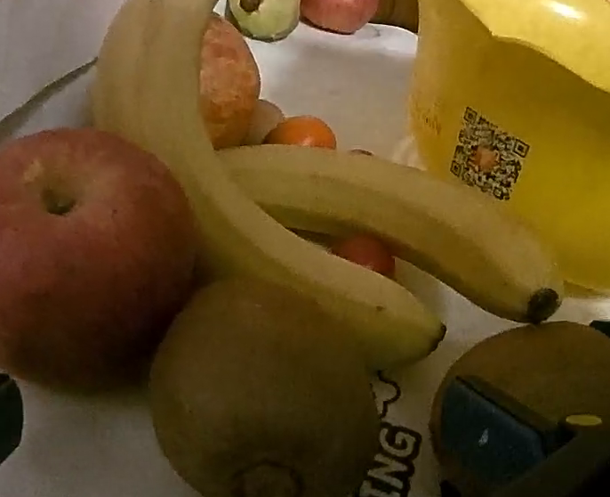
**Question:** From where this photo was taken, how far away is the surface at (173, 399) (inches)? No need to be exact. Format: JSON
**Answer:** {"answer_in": 5}

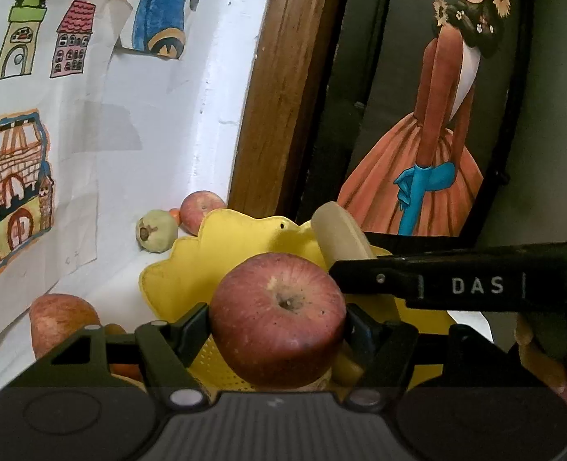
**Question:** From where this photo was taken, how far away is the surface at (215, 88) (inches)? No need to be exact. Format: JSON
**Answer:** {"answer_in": 16}

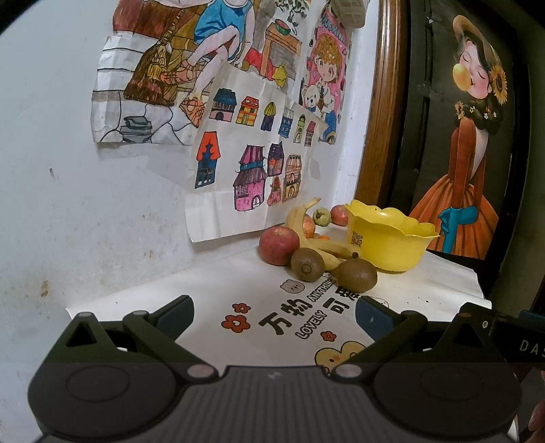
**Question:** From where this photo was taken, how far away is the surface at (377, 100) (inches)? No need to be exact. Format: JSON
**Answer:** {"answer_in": 26}

